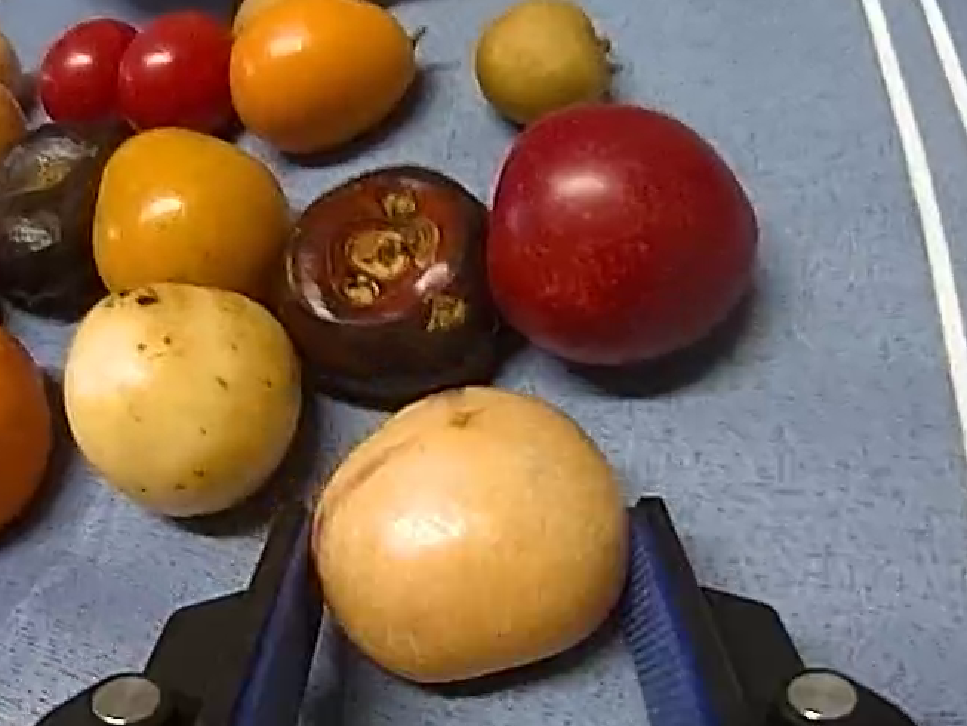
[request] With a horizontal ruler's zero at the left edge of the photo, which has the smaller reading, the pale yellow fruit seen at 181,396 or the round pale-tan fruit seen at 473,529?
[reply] the pale yellow fruit
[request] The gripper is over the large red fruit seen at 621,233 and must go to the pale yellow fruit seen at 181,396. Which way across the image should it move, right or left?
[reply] left
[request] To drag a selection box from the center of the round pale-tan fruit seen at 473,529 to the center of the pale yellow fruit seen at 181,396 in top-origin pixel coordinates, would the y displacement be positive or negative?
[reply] negative
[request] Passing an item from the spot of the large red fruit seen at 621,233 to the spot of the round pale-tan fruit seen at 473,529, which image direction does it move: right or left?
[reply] left
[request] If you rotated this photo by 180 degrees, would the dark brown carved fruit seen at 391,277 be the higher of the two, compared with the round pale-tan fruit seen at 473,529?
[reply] no
